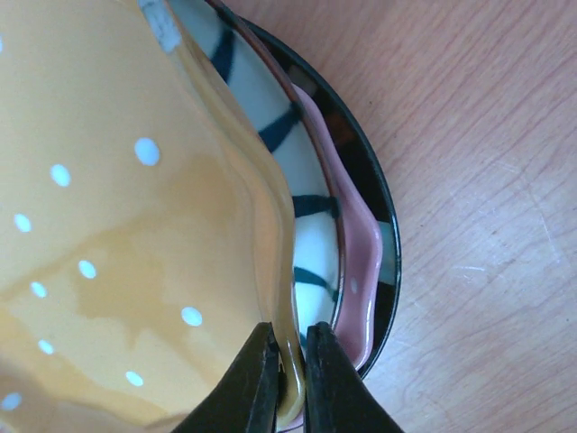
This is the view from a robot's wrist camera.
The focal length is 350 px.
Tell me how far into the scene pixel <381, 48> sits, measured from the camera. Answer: 14.1 cm
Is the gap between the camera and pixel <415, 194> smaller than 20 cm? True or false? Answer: true
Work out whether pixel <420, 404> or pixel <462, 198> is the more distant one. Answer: pixel <420, 404>
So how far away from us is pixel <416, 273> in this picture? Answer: 16.9 cm
